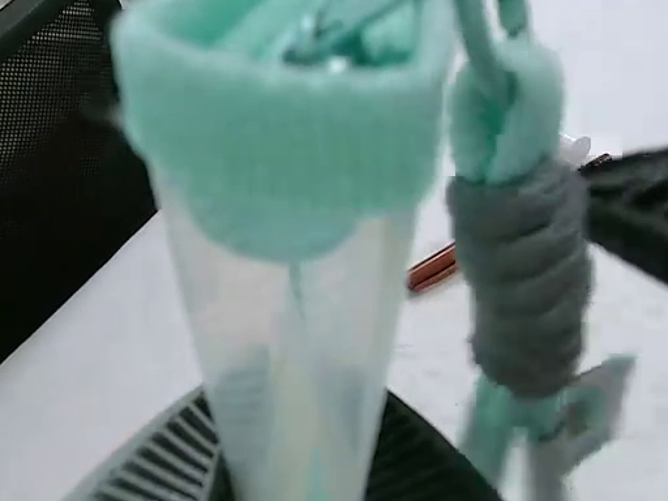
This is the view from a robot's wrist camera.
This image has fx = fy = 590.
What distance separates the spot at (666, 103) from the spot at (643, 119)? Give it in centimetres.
1.5 cm.
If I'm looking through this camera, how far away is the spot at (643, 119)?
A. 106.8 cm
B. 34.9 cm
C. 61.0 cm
B.
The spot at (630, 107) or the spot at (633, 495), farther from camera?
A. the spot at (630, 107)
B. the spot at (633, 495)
A.
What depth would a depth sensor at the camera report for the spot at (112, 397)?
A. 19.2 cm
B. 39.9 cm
B.
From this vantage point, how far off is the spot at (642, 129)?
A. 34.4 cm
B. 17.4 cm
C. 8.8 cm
A.
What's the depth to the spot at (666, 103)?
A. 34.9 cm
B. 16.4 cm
A.
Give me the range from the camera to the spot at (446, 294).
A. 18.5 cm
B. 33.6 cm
B.
